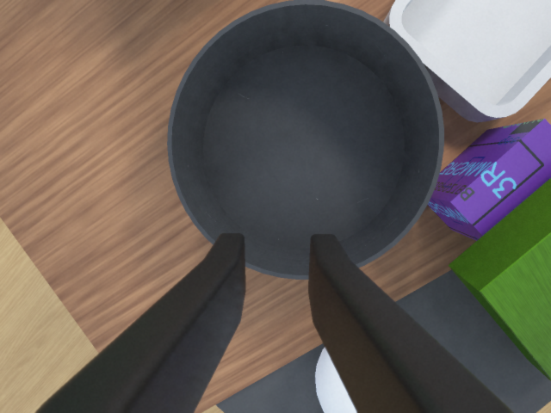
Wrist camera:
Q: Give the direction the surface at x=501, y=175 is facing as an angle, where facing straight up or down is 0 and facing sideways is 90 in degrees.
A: 0
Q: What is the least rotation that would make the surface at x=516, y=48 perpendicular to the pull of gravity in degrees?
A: 0
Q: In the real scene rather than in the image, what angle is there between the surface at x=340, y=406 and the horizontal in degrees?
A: 37
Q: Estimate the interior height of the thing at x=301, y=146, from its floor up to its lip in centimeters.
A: 5.0
